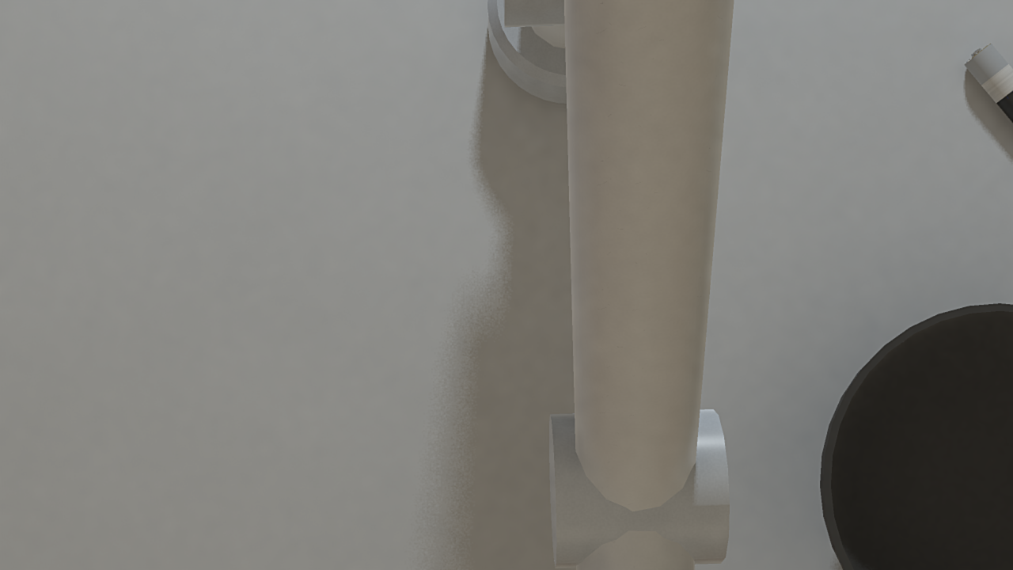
Input: Work out how far the spot at (666, 452) is from the camera's viewpoint. No need to be exact. Tell me briefly.
Output: I'd estimate 46 cm.
Input: Give the depth of the spot at (566, 405) relative to the camera. No need to be exact. Tell me briefly.
Output: 61 cm.
Input: How long would a straight line from the spot at (1005, 533) to the spot at (454, 94) be? No need to be exact. Tell me briefly.
Output: About 30 cm apart.
Input: How far from the camera would you say the spot at (989, 313) is? No need to be exact. Tell me briefly.
Output: 56 cm from the camera.
Input: I want to know how far the spot at (1005, 533) is from the camera. No need to be exact. Tell me briefly.
Output: About 60 cm.
Input: What distance separates the spot at (600, 436) from the camera? No need to be exact. Tell me briefly.
Output: 46 cm.
